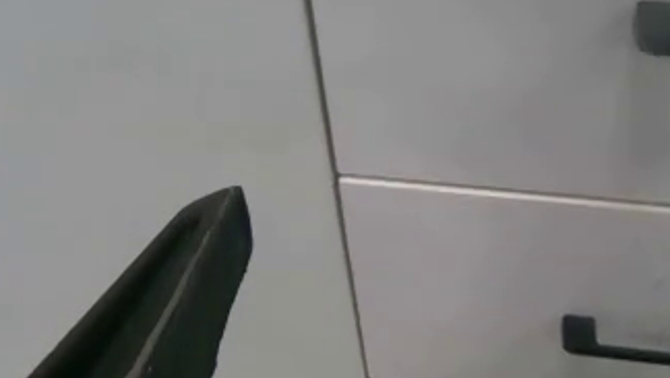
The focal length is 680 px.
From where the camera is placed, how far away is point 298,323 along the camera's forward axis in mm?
456

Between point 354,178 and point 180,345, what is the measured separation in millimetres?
247

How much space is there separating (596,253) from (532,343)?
4.12 inches

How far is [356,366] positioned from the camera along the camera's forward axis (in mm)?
490

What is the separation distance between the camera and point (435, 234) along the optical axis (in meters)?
0.360

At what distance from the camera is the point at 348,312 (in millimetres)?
436

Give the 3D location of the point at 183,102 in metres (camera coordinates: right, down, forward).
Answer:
(-0.067, -0.038, 0.326)

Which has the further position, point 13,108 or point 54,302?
point 54,302

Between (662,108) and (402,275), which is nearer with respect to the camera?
(662,108)

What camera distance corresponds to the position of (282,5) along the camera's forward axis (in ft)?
0.897

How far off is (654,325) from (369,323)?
182 mm

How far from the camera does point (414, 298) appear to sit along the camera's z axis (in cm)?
40.9

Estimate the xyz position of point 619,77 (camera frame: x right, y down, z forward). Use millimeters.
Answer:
(116, -46, 262)

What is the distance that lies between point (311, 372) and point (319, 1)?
0.319m

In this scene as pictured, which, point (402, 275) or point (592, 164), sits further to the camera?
point (402, 275)

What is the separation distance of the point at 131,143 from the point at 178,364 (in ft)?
0.888

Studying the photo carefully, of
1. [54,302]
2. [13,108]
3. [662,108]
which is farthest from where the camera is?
[54,302]

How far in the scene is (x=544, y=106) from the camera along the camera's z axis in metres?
0.282

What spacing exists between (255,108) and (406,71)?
74 mm

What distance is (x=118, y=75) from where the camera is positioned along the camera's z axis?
0.321 meters

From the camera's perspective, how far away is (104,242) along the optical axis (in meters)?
0.427

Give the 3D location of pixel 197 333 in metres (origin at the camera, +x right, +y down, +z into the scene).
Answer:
(-0.021, 0.022, 0.106)

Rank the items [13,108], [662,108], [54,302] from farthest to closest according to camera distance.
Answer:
[54,302] > [13,108] > [662,108]
